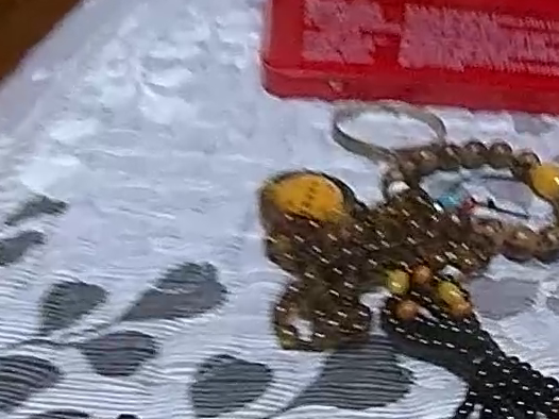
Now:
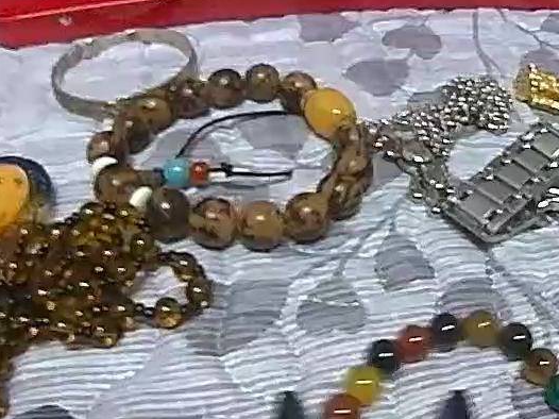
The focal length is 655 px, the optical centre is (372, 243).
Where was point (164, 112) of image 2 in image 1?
[433, 162]
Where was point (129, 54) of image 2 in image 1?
[385, 120]
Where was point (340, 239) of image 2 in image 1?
out of view
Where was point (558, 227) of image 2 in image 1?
out of view
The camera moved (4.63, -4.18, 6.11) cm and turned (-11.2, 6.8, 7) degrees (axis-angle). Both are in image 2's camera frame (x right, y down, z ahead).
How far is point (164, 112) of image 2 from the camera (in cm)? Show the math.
Same point in image 1: (433, 162)
Lens distortion: too large to triangulate
Estimated depth ~ 17.5 cm
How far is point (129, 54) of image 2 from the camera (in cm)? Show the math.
Same point in image 1: (385, 120)
Lens distortion: too large to triangulate
Estimated depth ~ 20.3 cm
